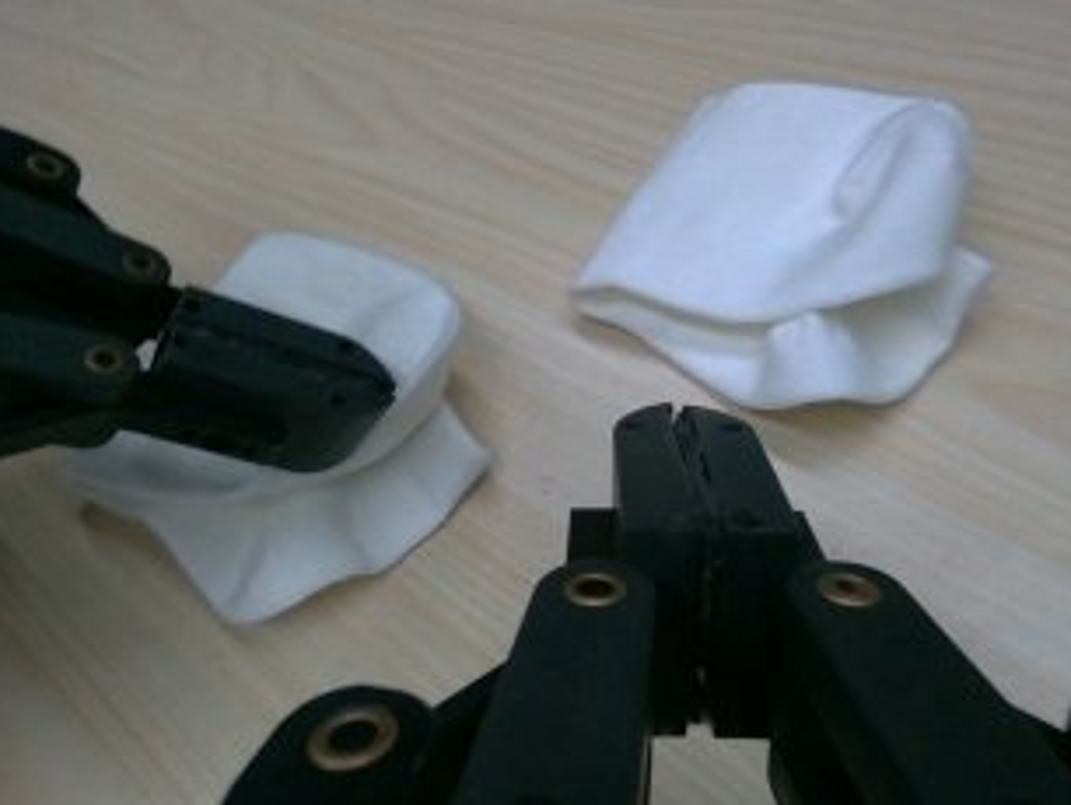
sensor-to-cloth at column 778, row 264 distance (mm)	182
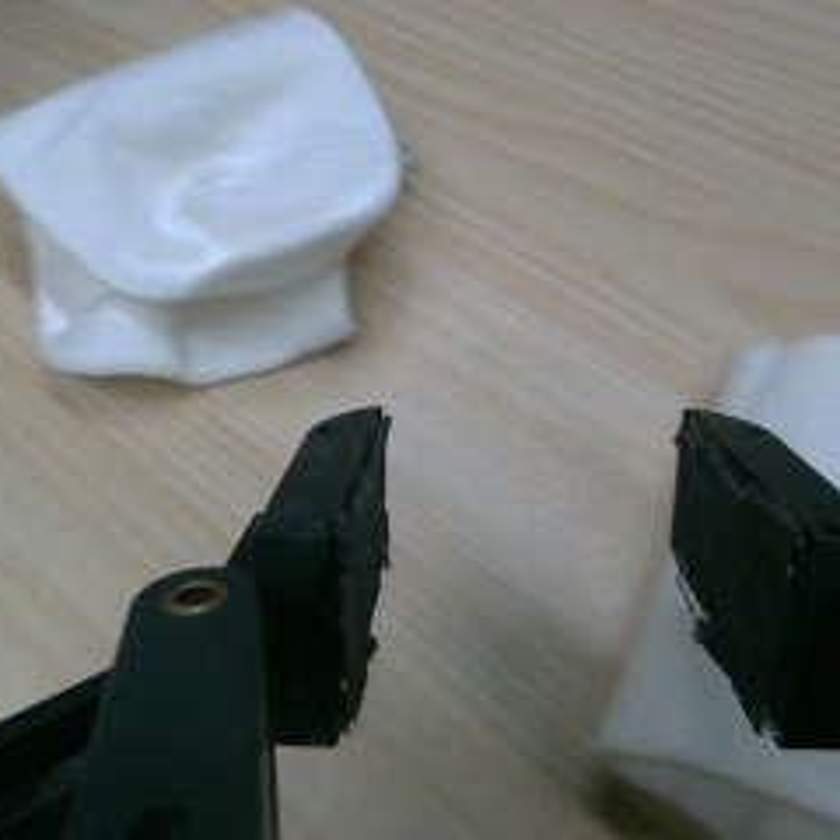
sensor-to-cloth at column 201, row 173 distance (mm)	164
